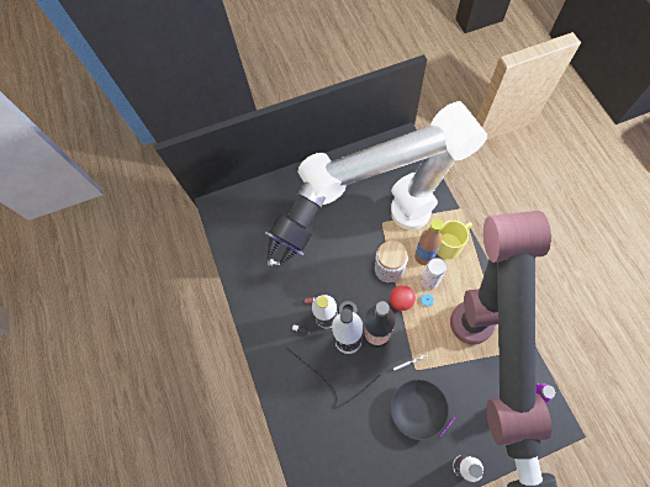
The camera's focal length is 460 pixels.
From this vantage point, how far off is the can at (433, 273)?
=> 1.21m
please estimate depth for the bottle at (379, 324)
=> 1.08m
I need the actual distance from the bowl at (419, 409) to the can at (433, 273), not the on-screen one.
=> 0.37m
If I'm looking through this camera, how far away is the bowl at (419, 409)?
=> 1.20m
Camera distance of point (567, 40)?
=> 1.96m
Find the distance between point (419, 430) and the camera.
=> 1.18m
Measure how far point (106, 400) and the bottle at (379, 324) are from each other.
=> 1.54m
